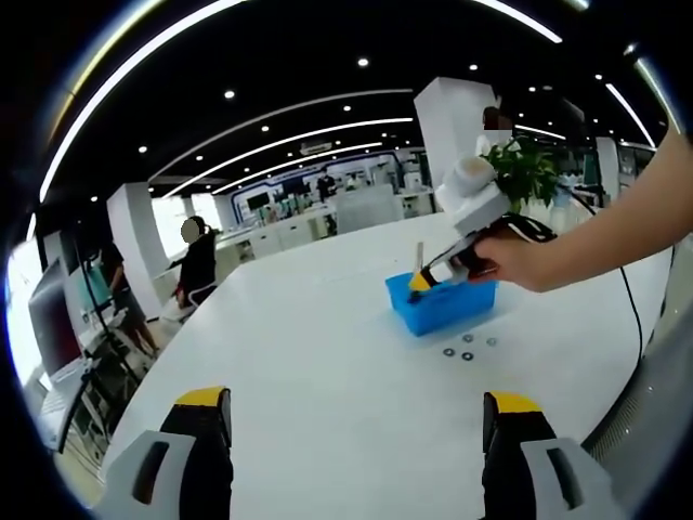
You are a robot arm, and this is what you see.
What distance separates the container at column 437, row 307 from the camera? 0.316 m
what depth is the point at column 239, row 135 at 3.272 m
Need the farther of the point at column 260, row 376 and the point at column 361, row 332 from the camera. the point at column 361, row 332
